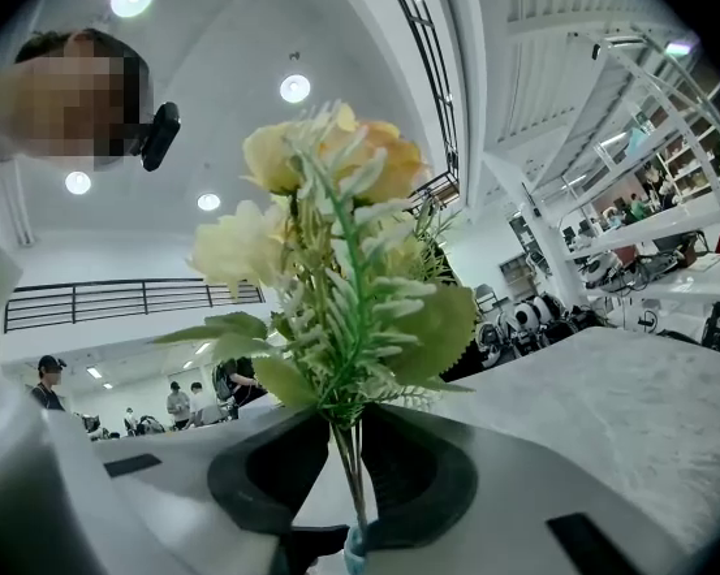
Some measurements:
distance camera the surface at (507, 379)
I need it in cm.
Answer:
I'd say 38.8 cm.
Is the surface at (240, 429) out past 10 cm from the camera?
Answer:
no
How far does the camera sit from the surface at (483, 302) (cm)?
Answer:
Approximately 414.5 cm.
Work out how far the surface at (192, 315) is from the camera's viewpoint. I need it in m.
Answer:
Roughly 3.448 m from the viewpoint.
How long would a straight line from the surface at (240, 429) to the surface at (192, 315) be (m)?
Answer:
Estimated: 5.003 m.
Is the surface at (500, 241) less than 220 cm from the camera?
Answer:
no
